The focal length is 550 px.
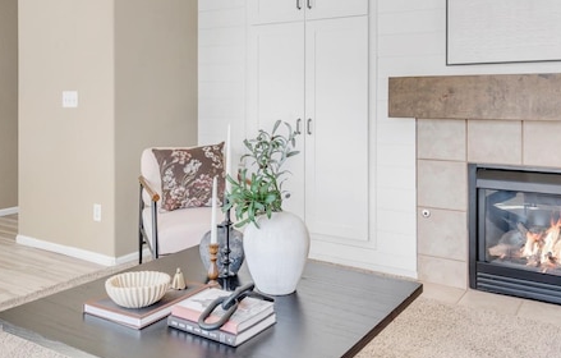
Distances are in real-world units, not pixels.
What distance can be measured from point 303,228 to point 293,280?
0.17m

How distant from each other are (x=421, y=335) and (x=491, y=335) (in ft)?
1.09

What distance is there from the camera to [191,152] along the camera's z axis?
3.53m

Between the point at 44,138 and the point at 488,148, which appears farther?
the point at 44,138

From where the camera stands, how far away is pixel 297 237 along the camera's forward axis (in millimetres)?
1769

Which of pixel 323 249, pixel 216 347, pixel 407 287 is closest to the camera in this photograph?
pixel 216 347

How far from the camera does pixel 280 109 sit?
391cm

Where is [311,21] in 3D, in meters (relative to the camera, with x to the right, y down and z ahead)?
(0.21, -1.07, 3.70)

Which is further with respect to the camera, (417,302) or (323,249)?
(323,249)

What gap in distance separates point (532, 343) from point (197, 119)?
2899mm

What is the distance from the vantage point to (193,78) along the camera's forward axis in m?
4.32

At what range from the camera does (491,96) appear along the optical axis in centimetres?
290

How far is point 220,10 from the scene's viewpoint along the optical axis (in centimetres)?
418

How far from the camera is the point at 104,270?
372cm

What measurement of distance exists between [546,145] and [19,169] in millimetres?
3743

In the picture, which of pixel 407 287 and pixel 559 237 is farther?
pixel 559 237

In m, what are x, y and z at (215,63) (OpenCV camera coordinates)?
(-0.50, -0.90, 4.25)

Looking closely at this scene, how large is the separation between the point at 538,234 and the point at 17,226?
424 cm

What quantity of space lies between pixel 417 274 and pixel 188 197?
58.8 inches

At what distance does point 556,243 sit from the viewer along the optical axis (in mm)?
3008

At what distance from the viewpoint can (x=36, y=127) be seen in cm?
420

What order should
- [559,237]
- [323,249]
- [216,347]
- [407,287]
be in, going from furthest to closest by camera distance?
[323,249], [559,237], [407,287], [216,347]

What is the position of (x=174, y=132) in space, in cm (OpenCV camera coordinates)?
(-80, -36, 420)
